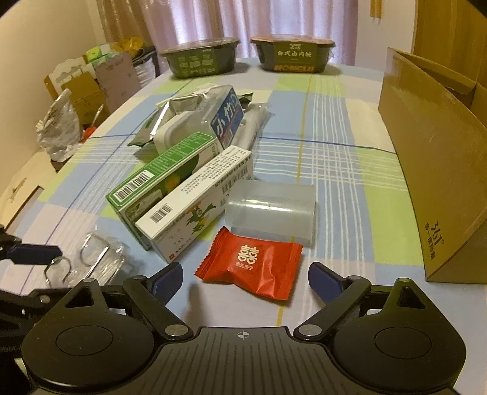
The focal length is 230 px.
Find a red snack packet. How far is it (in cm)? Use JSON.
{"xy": [262, 268], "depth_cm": 16.4}
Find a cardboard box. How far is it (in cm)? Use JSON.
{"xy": [418, 110], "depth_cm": 17.9}
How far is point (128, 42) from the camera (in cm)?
108.3
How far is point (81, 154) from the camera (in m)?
0.344
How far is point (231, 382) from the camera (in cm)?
3.8
